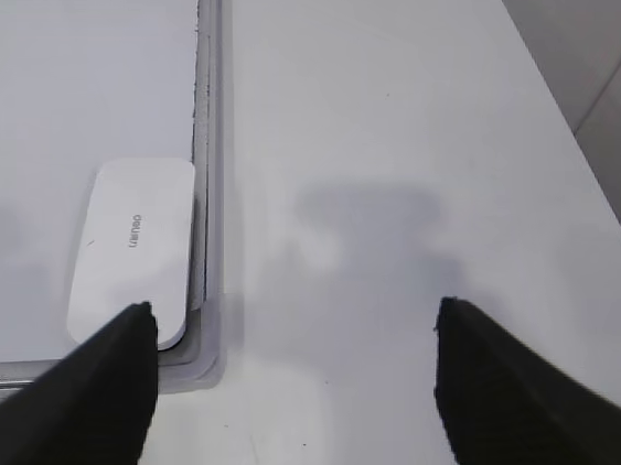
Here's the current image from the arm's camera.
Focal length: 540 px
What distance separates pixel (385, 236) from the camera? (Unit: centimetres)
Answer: 37.1 centimetres
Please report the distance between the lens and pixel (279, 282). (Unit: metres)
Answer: 0.345 metres
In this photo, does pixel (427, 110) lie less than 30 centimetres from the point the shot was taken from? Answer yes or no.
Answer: No
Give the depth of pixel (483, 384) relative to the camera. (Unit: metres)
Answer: 0.097 metres
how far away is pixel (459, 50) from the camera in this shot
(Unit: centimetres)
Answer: 49.5 centimetres
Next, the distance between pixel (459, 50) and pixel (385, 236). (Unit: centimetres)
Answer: 22.6 centimetres
